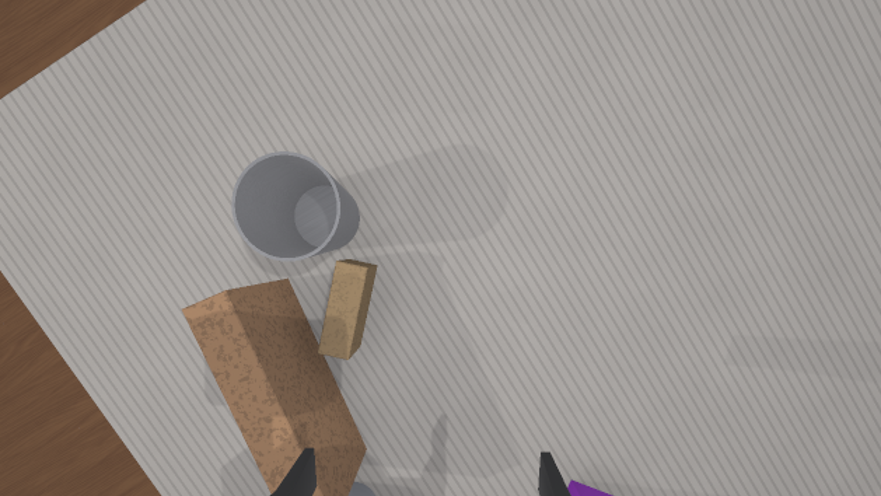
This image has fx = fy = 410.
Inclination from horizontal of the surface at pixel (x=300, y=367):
90 deg
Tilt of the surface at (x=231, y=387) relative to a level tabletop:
0 deg
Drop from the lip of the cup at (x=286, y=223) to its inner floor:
0.09 meters
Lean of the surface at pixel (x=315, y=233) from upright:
90 deg
